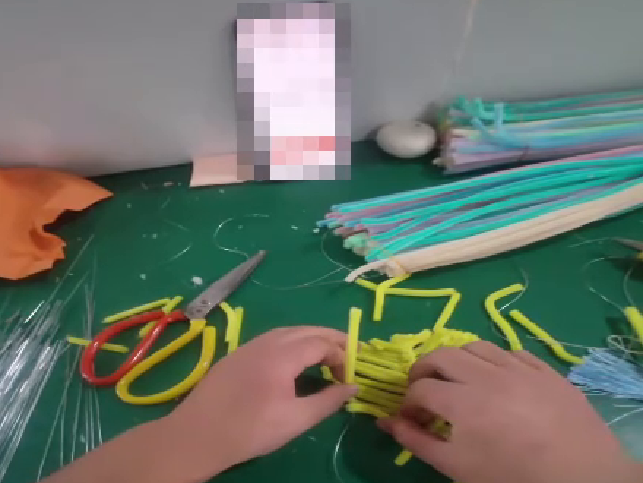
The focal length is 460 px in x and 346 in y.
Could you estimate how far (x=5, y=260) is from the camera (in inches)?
16.06

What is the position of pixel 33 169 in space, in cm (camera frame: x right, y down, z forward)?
(-30.9, -9.9, 52.0)

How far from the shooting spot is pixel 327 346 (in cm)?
26.6

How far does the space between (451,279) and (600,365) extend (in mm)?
128

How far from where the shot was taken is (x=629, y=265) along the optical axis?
376 mm

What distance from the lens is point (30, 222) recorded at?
18.31 inches

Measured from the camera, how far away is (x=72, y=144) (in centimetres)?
53.6

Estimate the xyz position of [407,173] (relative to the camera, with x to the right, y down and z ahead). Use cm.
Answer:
(8.0, -7.8, 50.0)

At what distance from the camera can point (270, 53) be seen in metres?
0.48

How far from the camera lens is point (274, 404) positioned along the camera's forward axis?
0.23 meters

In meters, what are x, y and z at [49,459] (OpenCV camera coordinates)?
(-0.191, 0.195, 0.263)

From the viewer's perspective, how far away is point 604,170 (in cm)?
40.8

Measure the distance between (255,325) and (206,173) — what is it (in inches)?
9.72

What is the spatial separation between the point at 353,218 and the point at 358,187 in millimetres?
110

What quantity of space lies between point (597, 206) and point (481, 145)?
126mm

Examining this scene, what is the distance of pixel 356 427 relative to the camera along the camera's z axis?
26.5 centimetres

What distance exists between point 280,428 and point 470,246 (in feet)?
0.74

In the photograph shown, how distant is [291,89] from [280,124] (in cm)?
3.9
